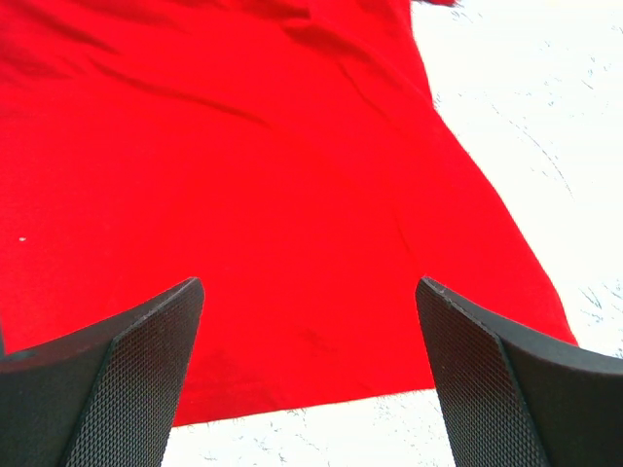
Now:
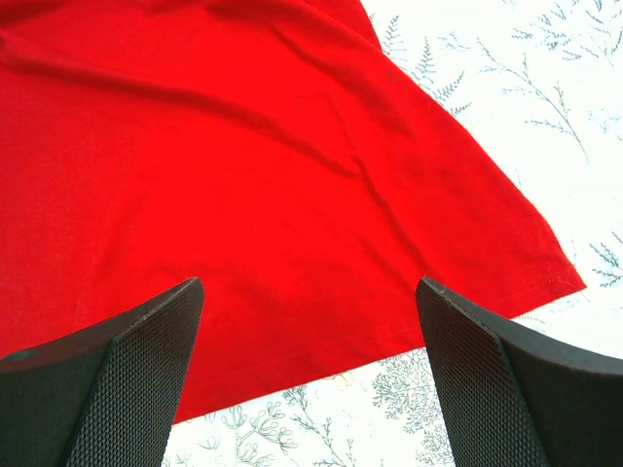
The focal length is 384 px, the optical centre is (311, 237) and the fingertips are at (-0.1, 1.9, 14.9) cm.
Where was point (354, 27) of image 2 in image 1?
[413, 80]
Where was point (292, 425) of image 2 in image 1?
[294, 443]
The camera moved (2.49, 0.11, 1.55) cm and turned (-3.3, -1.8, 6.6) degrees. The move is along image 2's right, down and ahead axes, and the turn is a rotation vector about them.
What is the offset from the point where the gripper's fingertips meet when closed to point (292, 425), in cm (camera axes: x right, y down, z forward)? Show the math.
Same point in image 1: (294, 443)
Lens distortion: small
Corrected for the turn = (294, 443) rotated by (3.3, 1.8, -6.6) degrees = (328, 415)
Parallax in x = 328 - 292 = 36 px
Pixels from centre = 328 - 311 = 17 px
Depth = (focal length · move right - pixels from centre · move ahead) / parallax = (384 · 2.49 - 17 · 1.55) / 36 = (956.16 - 26.35) / 36 = 929.81 / 36 = 25.8 cm
Right of the camera = (x - centre x) · depth / focal length = (292 - 311) · 25.8 / 384 = -1.3 cm
Down from the camera = (y - centre y) · depth / focal length = (425 - 237) · 25.8 / 384 = 12.6 cm
Offset = (right, down, depth) - fingertips = (-1.3, 12.6, 25.8) - (-0.1, 1.9, 14.9) = (-1.2, 10.7, 10.9) cm
Is that point where the fingertips would close? no
